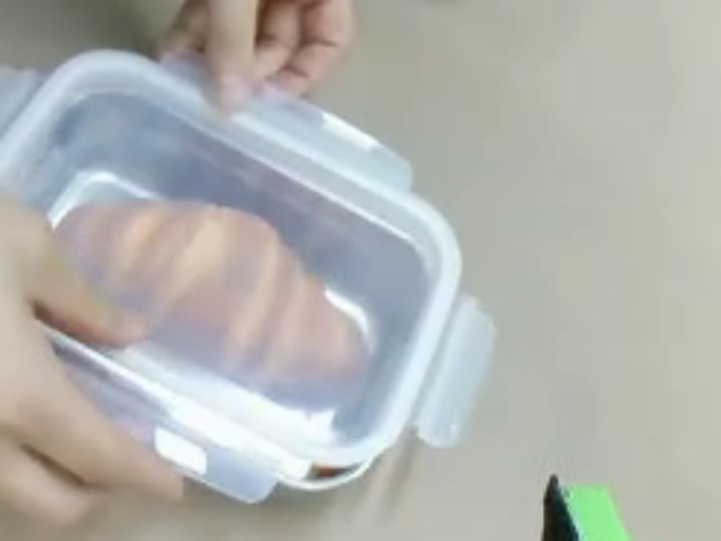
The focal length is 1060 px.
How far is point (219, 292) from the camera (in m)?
0.424
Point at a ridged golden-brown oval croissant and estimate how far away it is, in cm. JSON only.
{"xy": [213, 277], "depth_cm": 42.5}
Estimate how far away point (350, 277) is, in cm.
46.6
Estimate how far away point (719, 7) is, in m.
0.673
